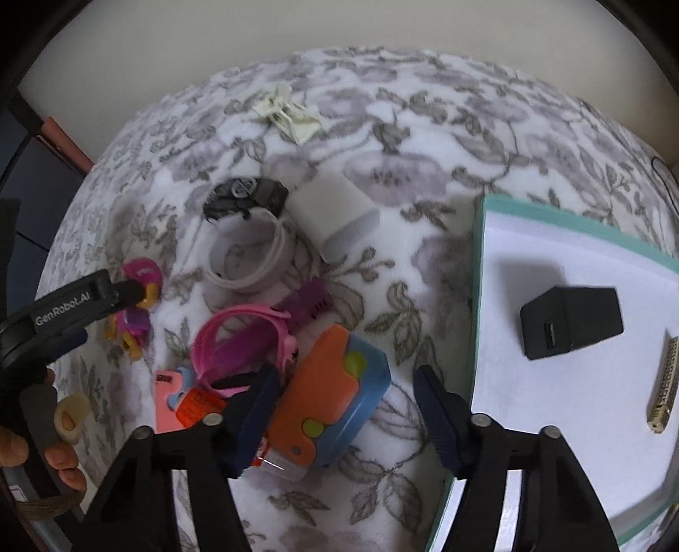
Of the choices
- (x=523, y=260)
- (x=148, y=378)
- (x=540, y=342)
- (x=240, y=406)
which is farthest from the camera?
(x=148, y=378)

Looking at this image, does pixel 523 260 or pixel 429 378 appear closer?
pixel 429 378

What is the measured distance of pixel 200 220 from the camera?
7.58 inches

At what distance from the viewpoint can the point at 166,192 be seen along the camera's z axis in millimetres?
219

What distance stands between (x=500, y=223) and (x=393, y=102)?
162 millimetres

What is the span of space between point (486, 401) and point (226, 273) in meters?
0.180

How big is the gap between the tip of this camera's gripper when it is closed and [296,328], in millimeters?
36

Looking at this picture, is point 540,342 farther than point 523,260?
No

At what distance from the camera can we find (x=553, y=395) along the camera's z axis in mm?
107

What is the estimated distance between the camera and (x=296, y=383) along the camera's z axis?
0.121 meters

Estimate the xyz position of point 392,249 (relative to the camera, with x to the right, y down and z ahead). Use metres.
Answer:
(0.029, -0.030, 0.153)

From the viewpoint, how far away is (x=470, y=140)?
0.543 feet

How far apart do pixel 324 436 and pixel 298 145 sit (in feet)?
0.711

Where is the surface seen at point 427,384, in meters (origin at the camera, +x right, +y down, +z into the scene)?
(0.033, 0.034, 0.097)

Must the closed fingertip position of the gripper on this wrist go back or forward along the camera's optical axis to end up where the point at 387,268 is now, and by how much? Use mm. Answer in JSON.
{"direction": "forward", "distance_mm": 21}

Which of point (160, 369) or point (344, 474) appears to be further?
point (160, 369)

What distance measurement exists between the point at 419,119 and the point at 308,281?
0.173 m

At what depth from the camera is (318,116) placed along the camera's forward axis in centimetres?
20.1

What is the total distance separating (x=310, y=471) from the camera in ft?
0.405

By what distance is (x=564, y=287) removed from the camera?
86 millimetres

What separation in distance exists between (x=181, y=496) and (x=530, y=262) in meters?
0.294

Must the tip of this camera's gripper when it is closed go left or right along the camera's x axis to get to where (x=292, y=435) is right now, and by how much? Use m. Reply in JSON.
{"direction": "left", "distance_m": 0.026}

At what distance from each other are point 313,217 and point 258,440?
4.46 inches

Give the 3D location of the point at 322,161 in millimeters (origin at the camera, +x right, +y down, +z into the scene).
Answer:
(-17, -108, 184)

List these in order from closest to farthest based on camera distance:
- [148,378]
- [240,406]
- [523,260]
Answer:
1. [240,406]
2. [523,260]
3. [148,378]

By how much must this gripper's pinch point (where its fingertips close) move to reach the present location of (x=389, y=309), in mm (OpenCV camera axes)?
(24, -31, 14)

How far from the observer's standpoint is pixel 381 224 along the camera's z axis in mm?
159
